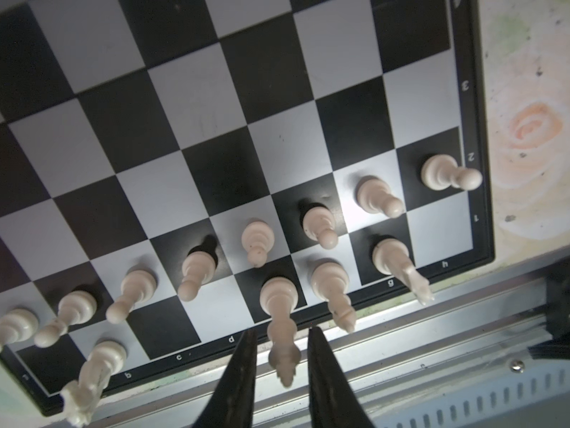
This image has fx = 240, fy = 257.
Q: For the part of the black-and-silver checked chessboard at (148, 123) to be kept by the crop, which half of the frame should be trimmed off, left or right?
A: Right.
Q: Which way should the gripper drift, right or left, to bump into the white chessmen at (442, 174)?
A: Right.
